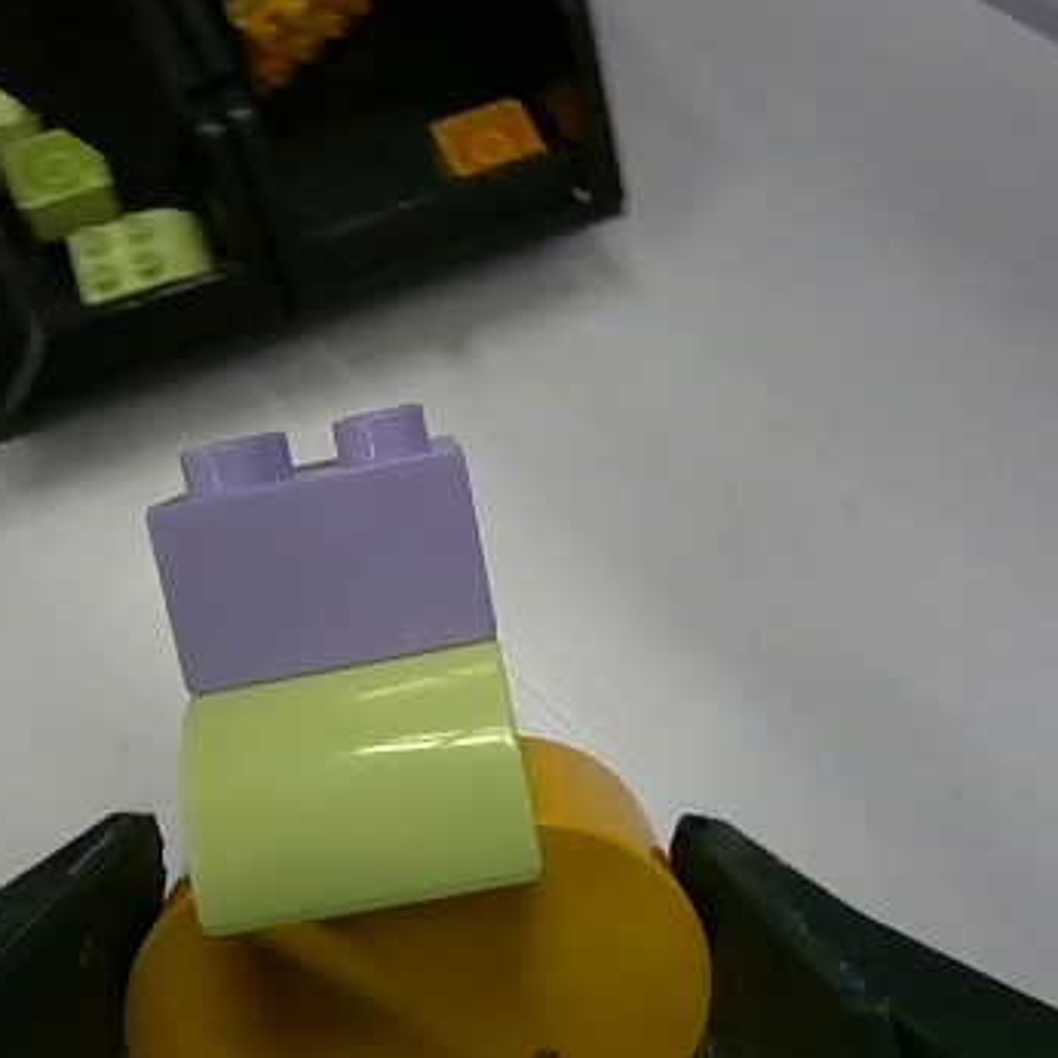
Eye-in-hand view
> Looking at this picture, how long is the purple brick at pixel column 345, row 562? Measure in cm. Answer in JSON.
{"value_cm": 3.1}
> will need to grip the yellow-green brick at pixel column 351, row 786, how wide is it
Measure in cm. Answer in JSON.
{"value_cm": 3.1}
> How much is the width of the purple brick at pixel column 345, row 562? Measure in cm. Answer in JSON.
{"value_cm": 2.0}
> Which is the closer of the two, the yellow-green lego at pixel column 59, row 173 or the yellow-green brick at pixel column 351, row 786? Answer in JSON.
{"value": "yellow-green brick"}
